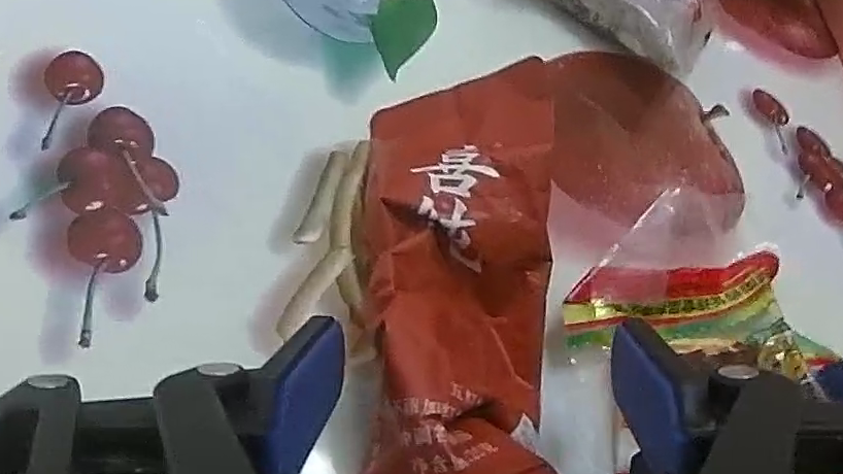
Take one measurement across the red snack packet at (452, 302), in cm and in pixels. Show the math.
Actual size ≈ 3.8 cm
Edge pixels: (366, 302), (545, 302)
Size in the image = 545 - 366 = 179 px
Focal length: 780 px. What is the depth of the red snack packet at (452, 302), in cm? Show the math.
Depth = focal length × actual size / size in the image = 780 × 3.8 / 179 = 16.6 cm
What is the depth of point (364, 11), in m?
0.25
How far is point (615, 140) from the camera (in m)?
0.26
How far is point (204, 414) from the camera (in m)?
0.09
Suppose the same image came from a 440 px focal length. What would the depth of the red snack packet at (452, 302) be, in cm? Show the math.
Depth = focal length × actual size / size in the image = 440 × 3.8 / 179 = 9.3 cm
